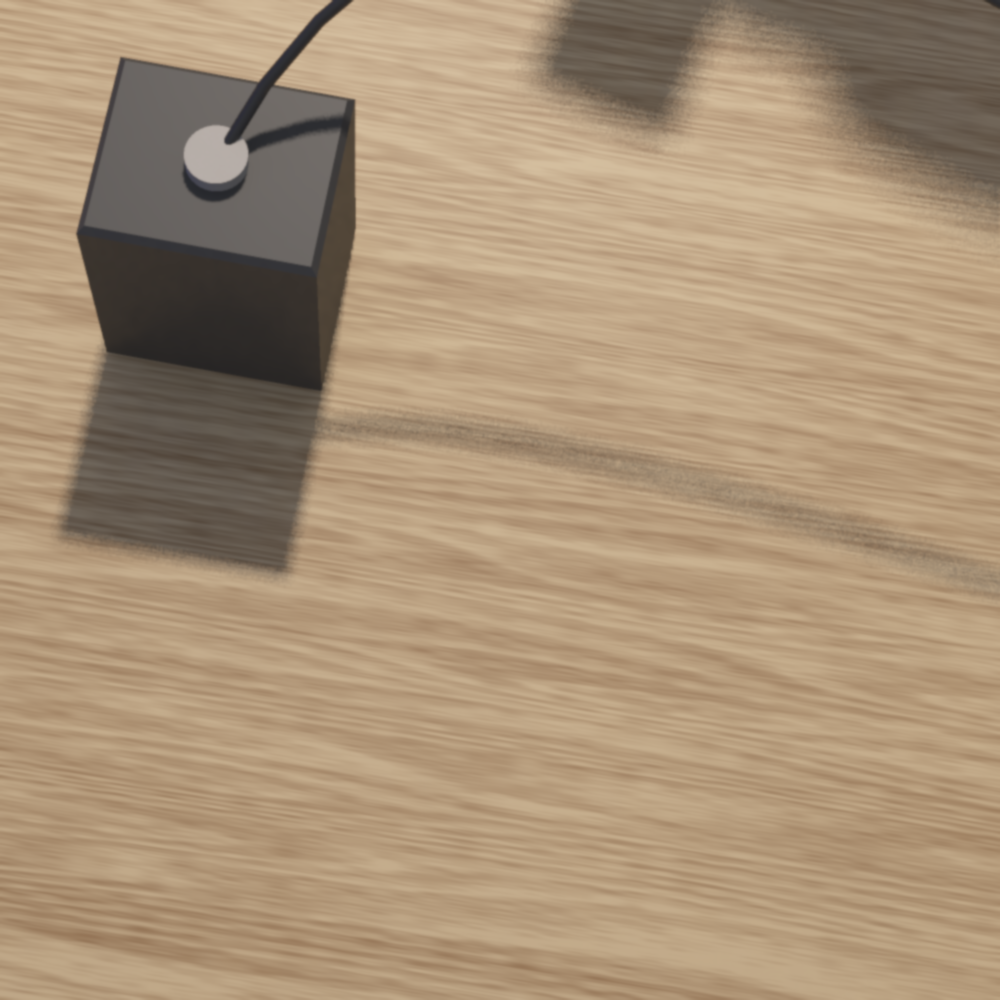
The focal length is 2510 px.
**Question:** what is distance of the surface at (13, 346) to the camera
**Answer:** about 76.1cm

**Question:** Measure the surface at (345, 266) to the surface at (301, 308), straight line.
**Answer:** about 6.6cm

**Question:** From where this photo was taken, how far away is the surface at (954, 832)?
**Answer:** about 72.9cm

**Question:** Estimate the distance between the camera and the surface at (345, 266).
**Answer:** about 76.4cm

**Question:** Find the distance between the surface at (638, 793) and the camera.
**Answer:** about 72.7cm

